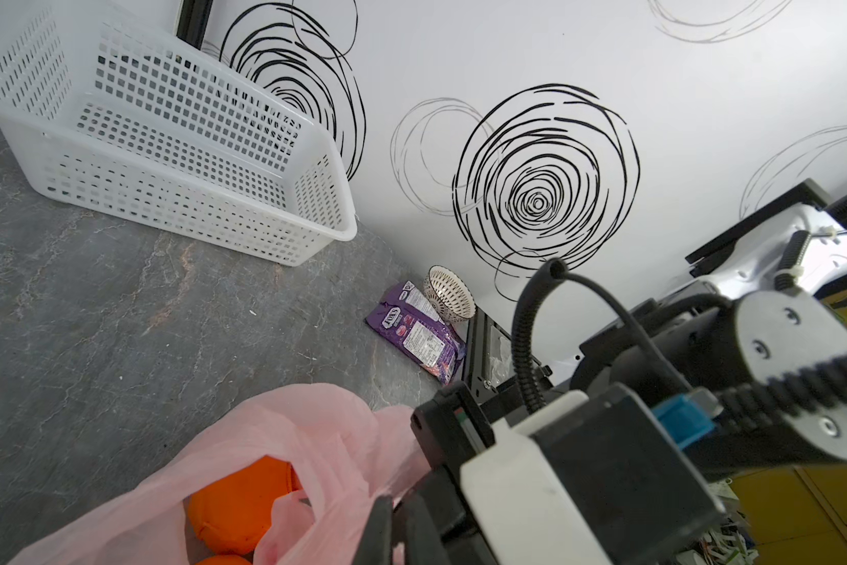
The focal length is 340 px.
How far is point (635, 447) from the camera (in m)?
0.075
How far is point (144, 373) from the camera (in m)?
0.306
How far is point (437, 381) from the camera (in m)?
0.555
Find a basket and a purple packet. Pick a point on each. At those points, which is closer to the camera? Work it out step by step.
Basket: at (143, 135), depth ≈ 45.9 cm
Purple packet: at (406, 321), depth ≈ 54.9 cm
Comparison: 45.9 < 54.9
Answer: basket
